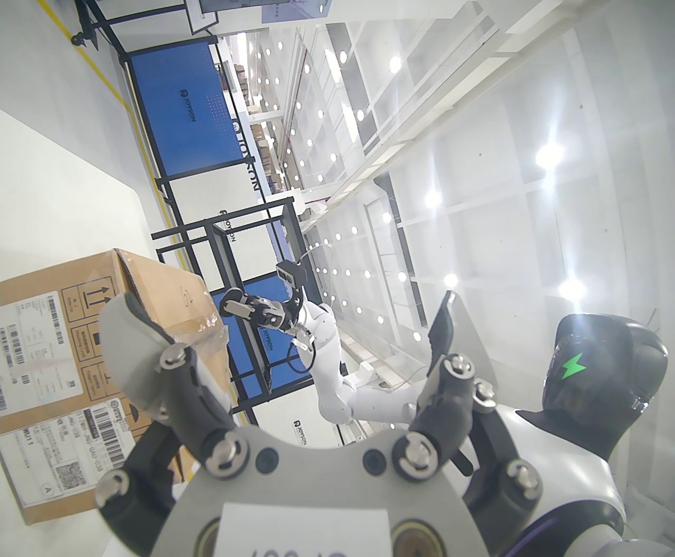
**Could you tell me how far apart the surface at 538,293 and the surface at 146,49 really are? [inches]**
Straight line: 244.0 inches.

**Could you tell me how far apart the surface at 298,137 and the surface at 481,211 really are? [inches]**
Straight line: 183.8 inches.

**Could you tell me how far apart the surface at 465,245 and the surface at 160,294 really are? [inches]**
Straight line: 204.9 inches.

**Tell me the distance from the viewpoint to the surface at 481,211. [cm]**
I'd estimate 422.7 centimetres.

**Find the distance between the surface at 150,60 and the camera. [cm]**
Its depth is about 256.6 centimetres.

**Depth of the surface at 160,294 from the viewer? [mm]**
It's roughly 288 millimetres from the lens.

